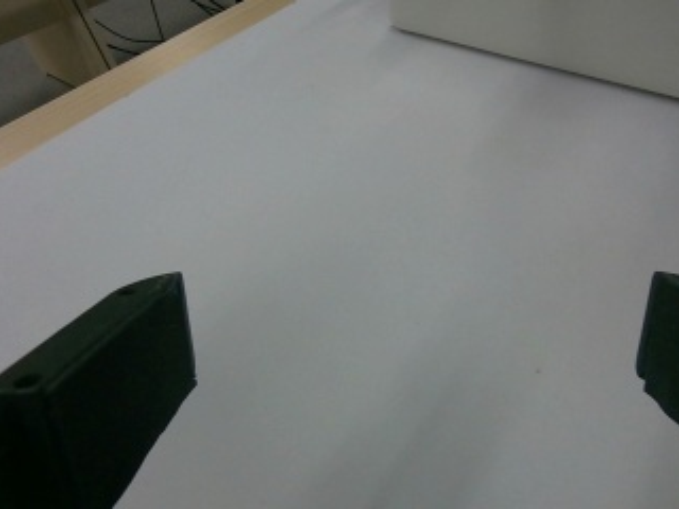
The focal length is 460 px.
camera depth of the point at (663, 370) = 81mm
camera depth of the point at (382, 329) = 212mm
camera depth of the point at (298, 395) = 196mm
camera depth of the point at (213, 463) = 182mm
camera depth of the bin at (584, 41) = 300mm
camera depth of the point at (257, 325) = 222mm
